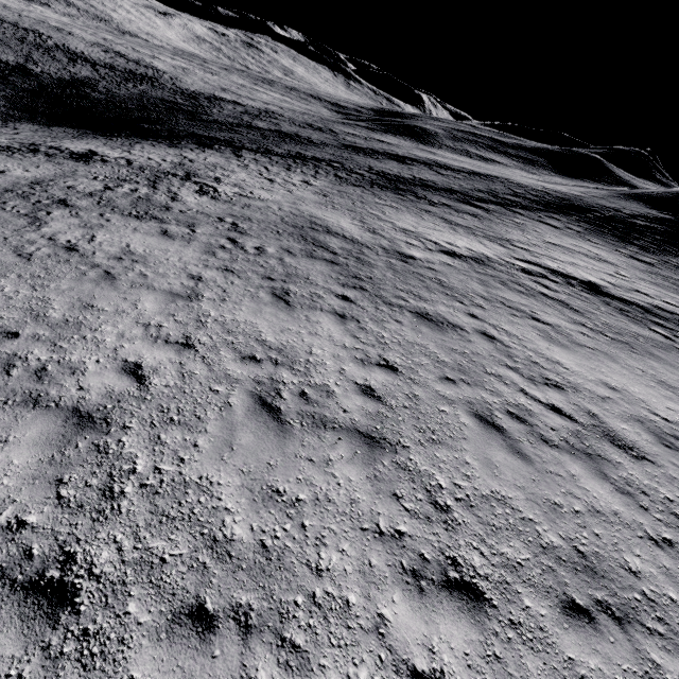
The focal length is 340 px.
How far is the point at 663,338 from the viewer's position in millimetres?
12906

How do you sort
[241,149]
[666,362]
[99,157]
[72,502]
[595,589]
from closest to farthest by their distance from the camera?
[72,502] → [595,589] → [666,362] → [99,157] → [241,149]

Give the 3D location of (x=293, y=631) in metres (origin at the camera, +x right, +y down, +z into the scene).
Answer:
(-0.44, 2.76, 3.20)

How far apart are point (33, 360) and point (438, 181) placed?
37927 millimetres

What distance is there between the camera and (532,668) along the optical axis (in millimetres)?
3332

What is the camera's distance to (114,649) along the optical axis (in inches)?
113

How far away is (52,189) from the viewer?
47.4 ft

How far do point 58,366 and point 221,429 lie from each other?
2962 millimetres

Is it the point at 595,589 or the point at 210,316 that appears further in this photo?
the point at 210,316

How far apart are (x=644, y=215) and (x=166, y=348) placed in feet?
151

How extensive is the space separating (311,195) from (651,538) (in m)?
23.1

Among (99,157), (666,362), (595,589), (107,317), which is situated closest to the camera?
(595,589)

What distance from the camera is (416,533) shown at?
4.27 metres

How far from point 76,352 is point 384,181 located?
105 feet

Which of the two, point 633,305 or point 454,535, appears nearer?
point 454,535

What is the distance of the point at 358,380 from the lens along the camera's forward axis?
6691 millimetres

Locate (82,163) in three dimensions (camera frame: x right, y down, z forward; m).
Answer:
(-15.81, -10.79, 20.86)

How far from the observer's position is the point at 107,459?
4301 millimetres

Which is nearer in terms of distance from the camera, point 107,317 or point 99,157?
point 107,317

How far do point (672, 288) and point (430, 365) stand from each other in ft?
71.2

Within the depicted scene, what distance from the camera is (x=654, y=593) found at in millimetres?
4223

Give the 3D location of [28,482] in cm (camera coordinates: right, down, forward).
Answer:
(-357, 164, 389)

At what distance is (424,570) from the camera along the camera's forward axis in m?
3.92
